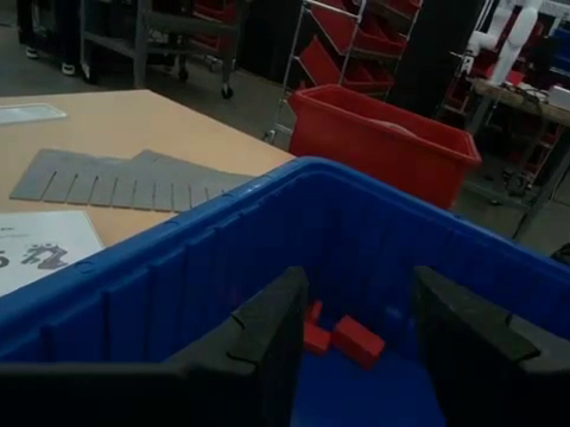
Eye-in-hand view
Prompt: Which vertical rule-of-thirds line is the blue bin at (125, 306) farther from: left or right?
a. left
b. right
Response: b

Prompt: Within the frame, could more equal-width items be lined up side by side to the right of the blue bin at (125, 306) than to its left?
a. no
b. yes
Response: b

